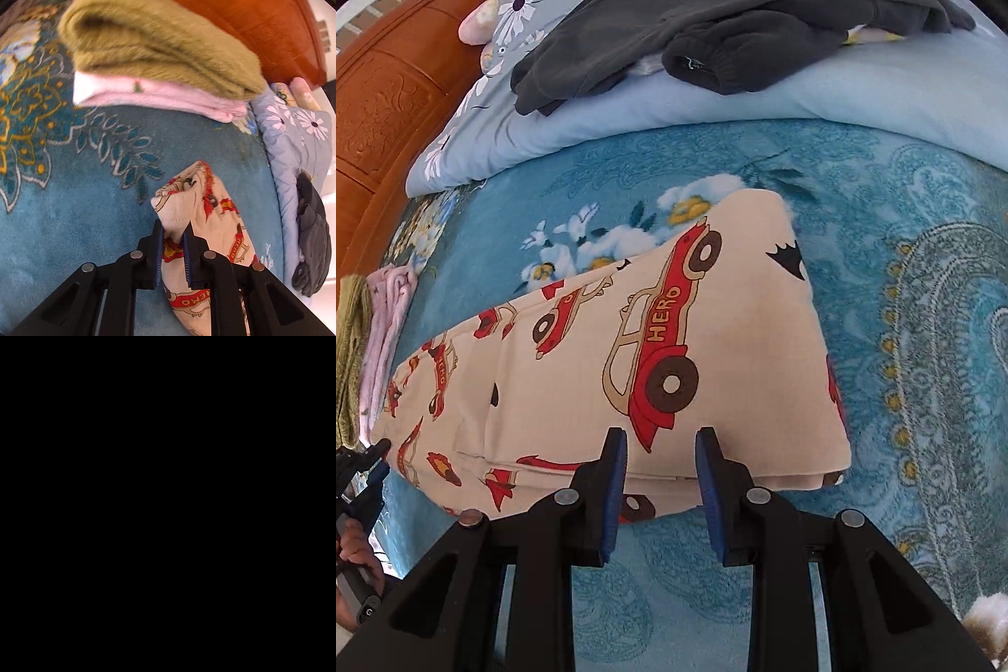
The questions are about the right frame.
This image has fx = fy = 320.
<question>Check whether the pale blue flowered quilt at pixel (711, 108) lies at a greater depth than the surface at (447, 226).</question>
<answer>no</answer>
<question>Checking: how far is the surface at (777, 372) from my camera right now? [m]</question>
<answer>0.119m</answer>
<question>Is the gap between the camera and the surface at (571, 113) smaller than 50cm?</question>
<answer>yes</answer>
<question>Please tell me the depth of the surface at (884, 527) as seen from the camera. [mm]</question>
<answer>102mm</answer>
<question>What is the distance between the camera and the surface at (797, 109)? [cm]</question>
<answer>17.5cm</answer>
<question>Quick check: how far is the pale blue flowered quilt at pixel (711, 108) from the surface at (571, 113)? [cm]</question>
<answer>14.3cm</answer>
